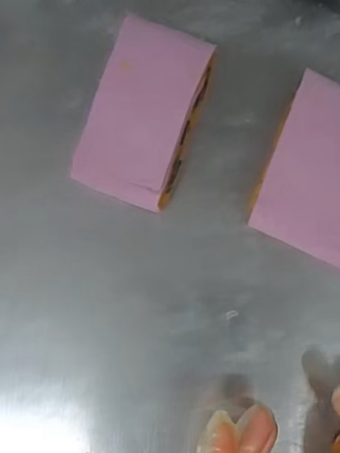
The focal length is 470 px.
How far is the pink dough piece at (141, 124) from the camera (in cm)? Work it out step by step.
Edges: (174, 29), (114, 196)
Real span: about 10.6 cm
Span in the image = sqrt((174 - 114)^2 + (196 - 29)^2) = 177 px
Distance = focal length * real span / span in the image = 470 * 10.6 / 177 = 28.1 cm
